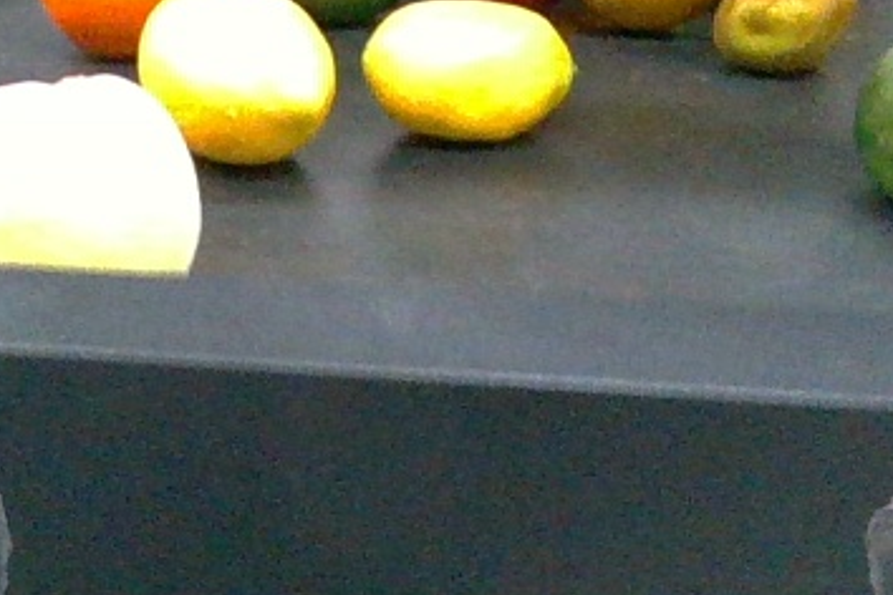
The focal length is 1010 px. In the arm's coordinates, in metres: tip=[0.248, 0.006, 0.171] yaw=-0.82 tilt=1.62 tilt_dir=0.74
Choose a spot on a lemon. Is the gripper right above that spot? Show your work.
Lemon: pixel (235, 69)
Going straight down, the gripper lands: below the picture
Error right in the picture ~ -0.048 m
Error up in the picture ~ 0.271 m
Picture right, in the arm's axes = (cos(yaw), sin(yaw)) = (cos(-0.82), sin(-0.82)) = (0.682, -0.731)
Picture up, in the arm's axes = (-sin(yaw), cos(yaw)) = (0.731, 0.682)
Move = error right * picture right + error up * picture up = -0.048 * (0.682, -0.731) + 0.271 * (0.731, 0.682) = (0.165, 0.220) m
New position = tip + move = (0.248, 0.006) + (0.165, 0.220) = (0.413, 0.226) m
Length of the move = sqrt(0.165**2 + 0.220**2) = 0.275 m
Lined up (within 0.02 m)? 0.275 >= 0.02, so no
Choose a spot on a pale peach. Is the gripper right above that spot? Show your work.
Pale peach: pixel (41, 177)
Going straight down, the gripper lands: below the picture
Error right in the picture ~ -0.077 m
Error up in the picture ~ 0.133 m
Picture right, in the arm's axes = (cos(yaw), sin(yaw)) = (cos(-0.82), sin(-0.82)) = (0.682, -0.731)
Picture up, in the arm's axes = (-sin(yaw), cos(yaw)) = (0.731, 0.682)
Move = error right * picture right + error up * picture up = -0.077 * (0.682, -0.731) + 0.133 * (0.731, 0.682) = (0.045, 0.147) m
New position = tip + move = (0.248, 0.006) + (0.045, 0.147) = (0.293, 0.153) m
Length of the move = sqrt(0.045**2 + 0.147**2) = 0.154 m
Lined up (within 0.02 m)? 0.154 >= 0.02, so no
